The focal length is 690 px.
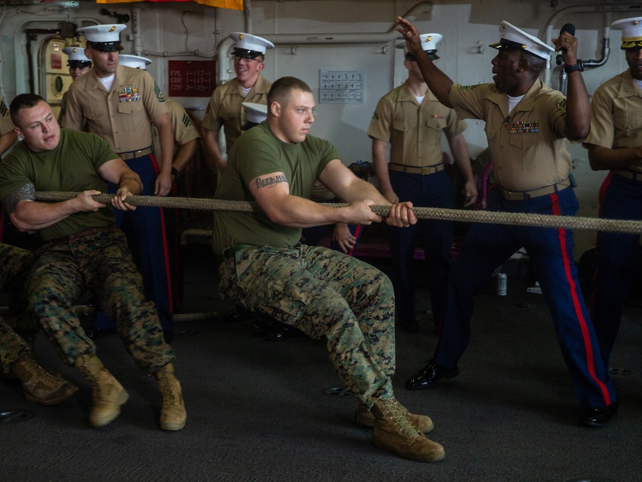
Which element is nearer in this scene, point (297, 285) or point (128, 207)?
point (297, 285)

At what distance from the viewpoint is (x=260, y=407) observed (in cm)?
319

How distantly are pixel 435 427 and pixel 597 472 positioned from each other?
669 mm

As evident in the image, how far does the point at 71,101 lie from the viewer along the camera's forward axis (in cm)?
437

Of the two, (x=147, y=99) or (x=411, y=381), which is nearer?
(x=411, y=381)

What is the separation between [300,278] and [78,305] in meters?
2.69

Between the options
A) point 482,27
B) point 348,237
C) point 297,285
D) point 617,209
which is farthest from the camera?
point 482,27

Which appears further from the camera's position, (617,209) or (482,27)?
(482,27)

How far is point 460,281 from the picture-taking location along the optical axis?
10.8 feet

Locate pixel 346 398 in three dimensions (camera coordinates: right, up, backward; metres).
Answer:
(0.12, -0.75, -3.29)

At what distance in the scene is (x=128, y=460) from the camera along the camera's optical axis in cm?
268

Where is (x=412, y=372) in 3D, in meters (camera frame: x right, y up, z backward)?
(0.48, -0.69, -3.64)

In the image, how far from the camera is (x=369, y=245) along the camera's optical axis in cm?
582

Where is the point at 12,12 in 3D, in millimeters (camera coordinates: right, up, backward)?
(-2888, 2138, -6528)

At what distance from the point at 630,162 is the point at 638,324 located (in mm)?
1808

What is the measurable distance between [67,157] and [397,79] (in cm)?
320

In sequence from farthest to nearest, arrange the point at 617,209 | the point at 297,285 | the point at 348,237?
the point at 348,237 → the point at 617,209 → the point at 297,285

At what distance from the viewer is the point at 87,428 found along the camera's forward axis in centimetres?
297

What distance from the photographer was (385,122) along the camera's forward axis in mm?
4531

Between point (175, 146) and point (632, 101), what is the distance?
3.52m

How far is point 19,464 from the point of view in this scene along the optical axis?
8.69 ft

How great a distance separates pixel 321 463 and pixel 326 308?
0.59 meters

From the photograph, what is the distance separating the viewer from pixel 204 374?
11.9ft
